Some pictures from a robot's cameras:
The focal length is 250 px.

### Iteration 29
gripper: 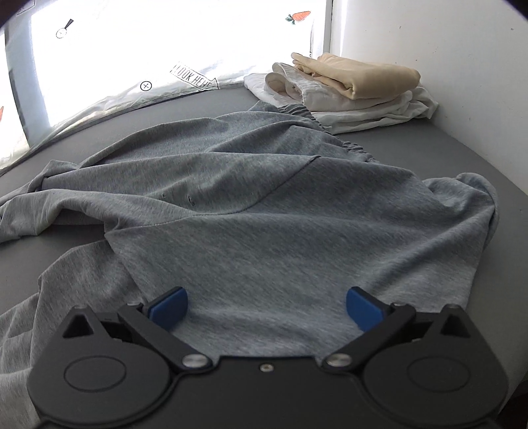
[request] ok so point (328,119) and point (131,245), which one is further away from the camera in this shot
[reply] point (328,119)
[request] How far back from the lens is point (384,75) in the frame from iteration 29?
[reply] about 31.5 cm

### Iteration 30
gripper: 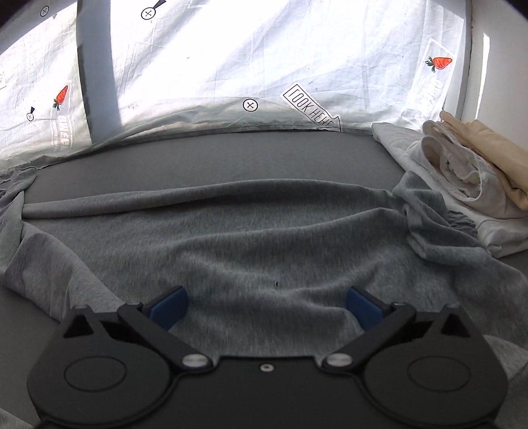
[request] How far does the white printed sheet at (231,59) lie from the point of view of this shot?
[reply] about 37.3 cm
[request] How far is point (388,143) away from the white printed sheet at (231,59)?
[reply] about 31.8 cm
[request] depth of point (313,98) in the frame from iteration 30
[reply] about 43.9 cm
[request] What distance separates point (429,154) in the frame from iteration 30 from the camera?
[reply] about 26.4 cm
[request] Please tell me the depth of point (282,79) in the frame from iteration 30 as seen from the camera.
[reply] about 41.4 cm
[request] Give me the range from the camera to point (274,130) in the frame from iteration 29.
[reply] about 25.3 cm
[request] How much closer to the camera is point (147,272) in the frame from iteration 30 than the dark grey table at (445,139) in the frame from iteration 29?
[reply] 19.9 cm
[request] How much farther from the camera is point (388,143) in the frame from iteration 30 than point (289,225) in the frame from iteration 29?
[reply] 18.8 cm
